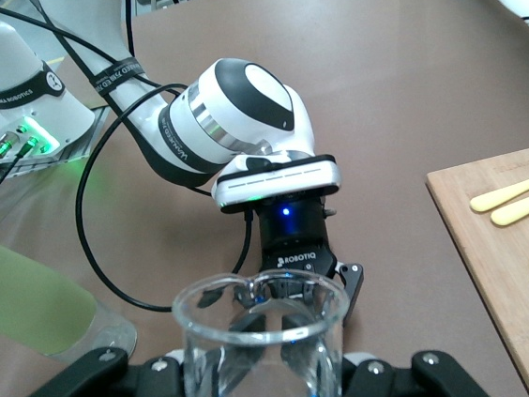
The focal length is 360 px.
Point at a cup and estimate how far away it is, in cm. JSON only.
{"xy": [242, 317], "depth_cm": 15.0}
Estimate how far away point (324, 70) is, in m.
0.765
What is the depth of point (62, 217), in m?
0.642
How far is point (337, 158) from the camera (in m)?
0.589
